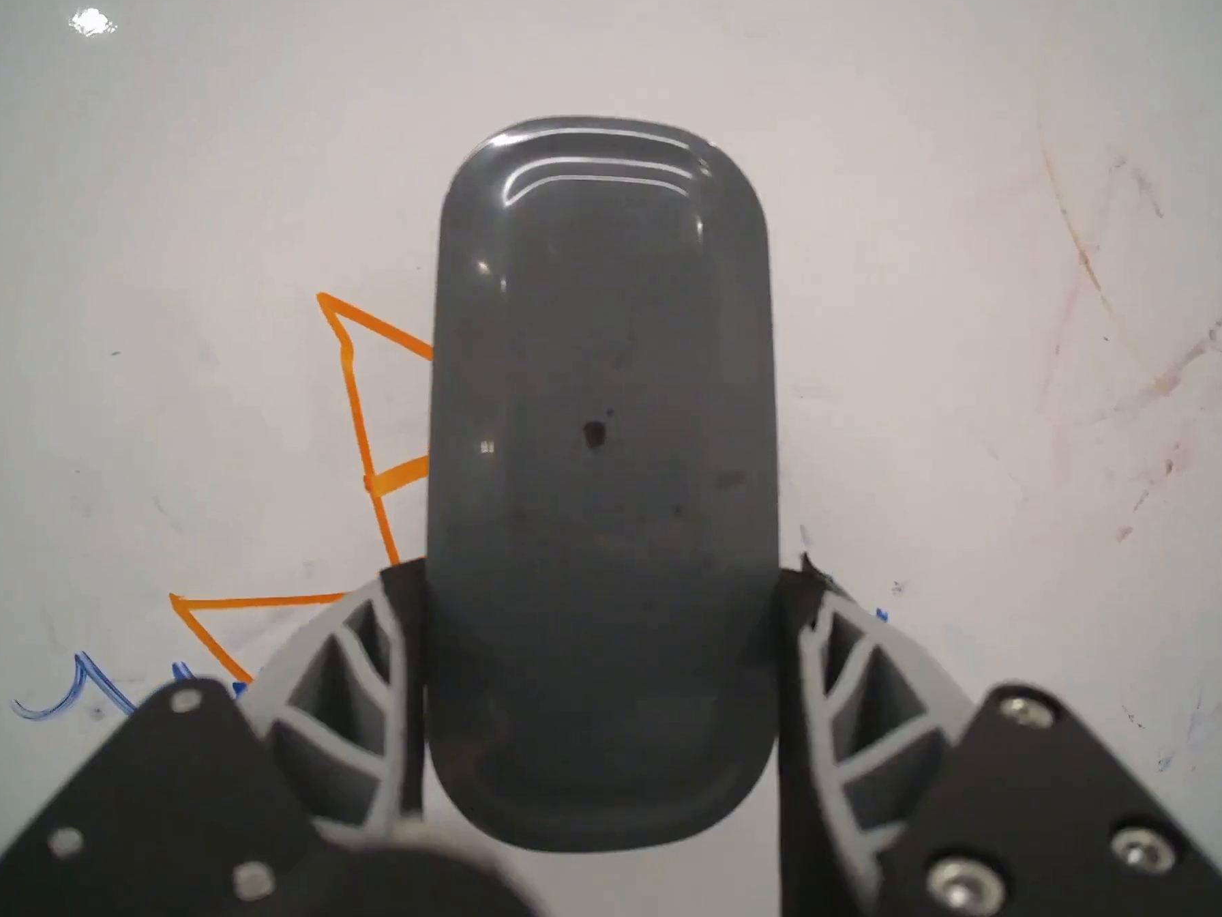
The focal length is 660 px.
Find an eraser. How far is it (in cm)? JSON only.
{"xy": [595, 459], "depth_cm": 10.8}
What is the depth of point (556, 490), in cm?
10.8
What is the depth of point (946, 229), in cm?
18.3
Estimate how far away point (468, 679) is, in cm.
10.6
